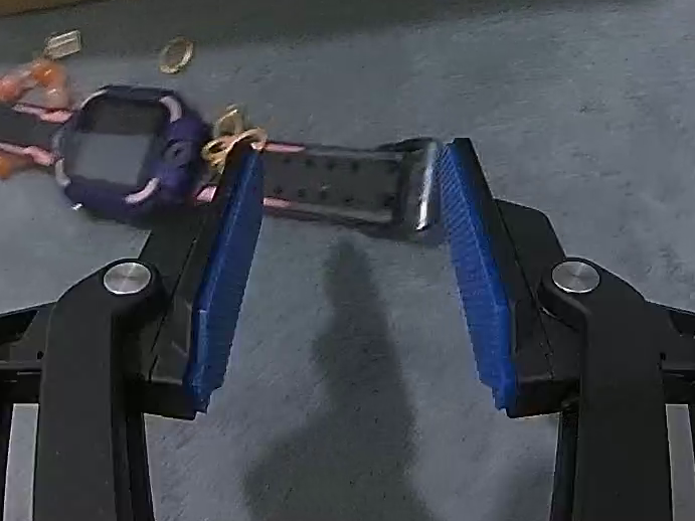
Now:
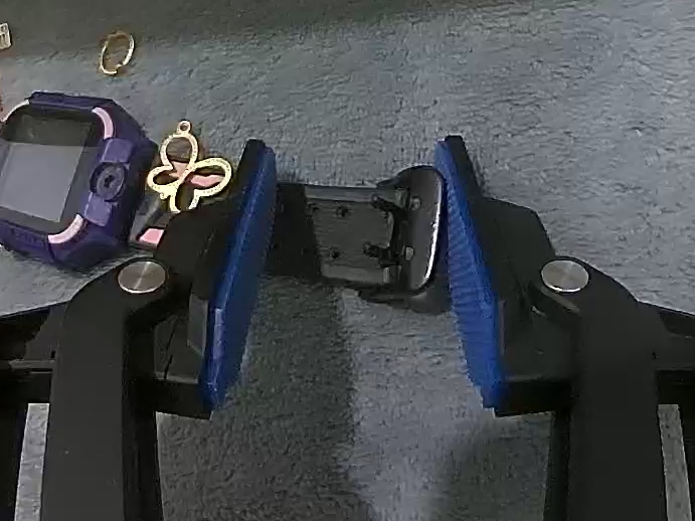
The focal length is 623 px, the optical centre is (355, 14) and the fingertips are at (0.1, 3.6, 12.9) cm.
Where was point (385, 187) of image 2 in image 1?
[390, 149]
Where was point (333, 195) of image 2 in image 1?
[347, 154]
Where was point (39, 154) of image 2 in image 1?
[114, 133]
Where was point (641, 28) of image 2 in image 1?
[589, 34]
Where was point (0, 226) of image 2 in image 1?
[82, 191]
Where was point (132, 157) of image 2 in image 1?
[196, 133]
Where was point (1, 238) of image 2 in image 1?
[83, 201]
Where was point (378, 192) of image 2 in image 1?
[383, 152]
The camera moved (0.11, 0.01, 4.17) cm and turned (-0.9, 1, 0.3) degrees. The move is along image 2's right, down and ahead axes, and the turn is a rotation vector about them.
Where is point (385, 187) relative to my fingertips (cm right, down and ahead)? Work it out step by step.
Same point in image 1: (390, 149)
Lens distortion: small
Corrected for the turn = (390, 149) rotated by (0.9, -1, -0.3) degrees = (380, 139)
Shift in y = 139 - 187 = -48 px
Pixels from centre = 139 - 14 = 125 px
Depth = (focal length × move down - pixels from centre × move ahead) / shift = (623 × 0.01 - 125 × 4.17) / (-48) = (6.23 - 521.25) / (-48) = -515.02 / (-48) = 10.7 cm
Right of the camera = (x - centre x) × depth / focal length = (385 - 355) × 10.7 / 623 = 0.5 cm
Down from the camera = (y - centre y) × depth / focal length = (187 - 14) × 10.7 / 623 = 3.0 cm
From the fingertips = (right, down, depth) - fingertips = (0.5, 3.0, 10.7) - (0.1, 3.6, 12.9) = (0.4, -0.6, -2.2) cm
Between the fingers? maybe
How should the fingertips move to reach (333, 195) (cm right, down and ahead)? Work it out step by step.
Same point in image 1: (347, 154)
Lens distortion: small
Corrected for the turn = (347, 154) rotated by (0.9, -1, -0.3) degrees = (337, 144)
Shift in y = 144 - 195 = -51 px
Pixels from centre = 144 - 14 = 130 px
Depth = (focal length × move down - pixels from centre × move ahead) / shift = (623 × 0.01 - 130 × 4.17) / (-51) = (6.23 - 542.1) / (-51) = -535.87 / (-51) = 10.5 cm
Right of the camera = (x - centre x) × depth / focal length = (333 - 355) × 10.5 / 623 = -0.4 cm
Down from the camera = (y - centre y) × depth / focal length = (195 - 14) × 10.5 / 623 = 3.1 cm
From the fingertips = (right, down, depth) - fingertips = (-0.4, 3.1, 10.5) - (0.1, 3.6, 12.9) = (-0.5, -0.5, -2.4) cm
Between the fingers? maybe
